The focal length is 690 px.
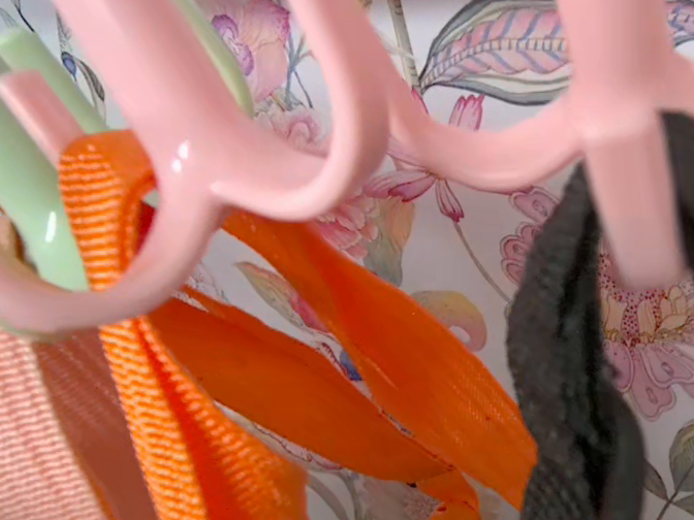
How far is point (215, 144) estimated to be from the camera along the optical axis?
97 mm

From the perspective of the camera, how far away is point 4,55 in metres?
0.140

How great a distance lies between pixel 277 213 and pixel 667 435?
1.222ft

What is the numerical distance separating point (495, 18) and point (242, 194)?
0.877ft

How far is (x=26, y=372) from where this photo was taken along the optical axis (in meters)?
0.137

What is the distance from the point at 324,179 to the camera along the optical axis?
87mm

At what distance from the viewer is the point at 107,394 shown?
0.466 feet

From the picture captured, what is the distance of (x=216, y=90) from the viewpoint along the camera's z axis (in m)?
0.099

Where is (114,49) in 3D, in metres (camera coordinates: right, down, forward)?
(-0.026, -0.023, 0.096)

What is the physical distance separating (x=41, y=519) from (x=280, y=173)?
3.39 inches

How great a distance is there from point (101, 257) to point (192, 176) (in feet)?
0.078

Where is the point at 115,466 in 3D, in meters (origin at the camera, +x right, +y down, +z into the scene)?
(-0.040, 0.036, 0.143)

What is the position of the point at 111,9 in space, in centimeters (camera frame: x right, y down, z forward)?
(-2.5, -2.7, 9.5)

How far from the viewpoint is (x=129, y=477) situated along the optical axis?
145 mm

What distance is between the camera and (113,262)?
0.373 feet

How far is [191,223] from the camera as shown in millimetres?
102
